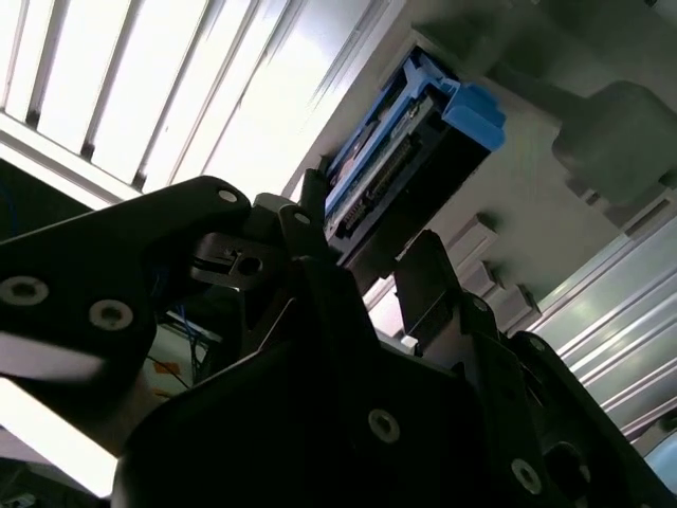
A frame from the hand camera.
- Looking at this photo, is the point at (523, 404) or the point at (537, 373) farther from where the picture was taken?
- The point at (537, 373).
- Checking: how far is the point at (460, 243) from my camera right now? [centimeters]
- 29.1 cm.
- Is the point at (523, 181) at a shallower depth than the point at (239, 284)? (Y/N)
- N.
